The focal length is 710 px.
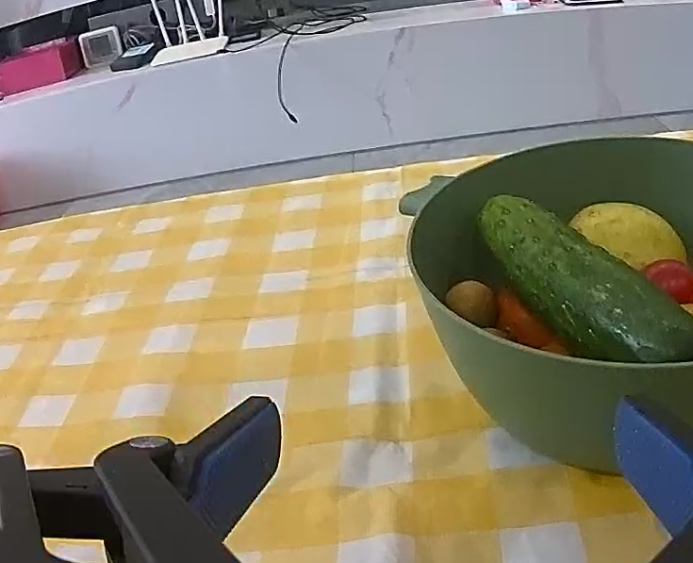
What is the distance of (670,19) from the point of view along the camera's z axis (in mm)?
1550

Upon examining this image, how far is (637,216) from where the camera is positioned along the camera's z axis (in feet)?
1.047

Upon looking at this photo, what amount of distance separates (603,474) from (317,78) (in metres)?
1.533

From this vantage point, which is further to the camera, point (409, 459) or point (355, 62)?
point (355, 62)

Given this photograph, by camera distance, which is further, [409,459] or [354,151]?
[354,151]

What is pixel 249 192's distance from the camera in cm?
58.1

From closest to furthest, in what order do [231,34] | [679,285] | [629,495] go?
[629,495]
[679,285]
[231,34]

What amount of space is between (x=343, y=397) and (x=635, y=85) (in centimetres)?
160.2

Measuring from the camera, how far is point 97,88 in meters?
1.688

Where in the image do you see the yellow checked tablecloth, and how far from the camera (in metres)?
[67,309], 0.465 metres

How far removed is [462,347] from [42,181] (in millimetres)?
1829

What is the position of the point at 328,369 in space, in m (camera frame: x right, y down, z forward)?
(-0.010, 0.045, 0.362)

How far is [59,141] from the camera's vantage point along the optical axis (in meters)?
1.761

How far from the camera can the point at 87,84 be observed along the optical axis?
168.9cm

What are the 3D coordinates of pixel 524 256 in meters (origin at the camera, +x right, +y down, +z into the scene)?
(0.072, -0.010, 0.281)

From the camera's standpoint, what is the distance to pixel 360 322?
393 millimetres

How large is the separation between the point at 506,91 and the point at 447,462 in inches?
60.48

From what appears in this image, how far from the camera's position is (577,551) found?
23.7cm
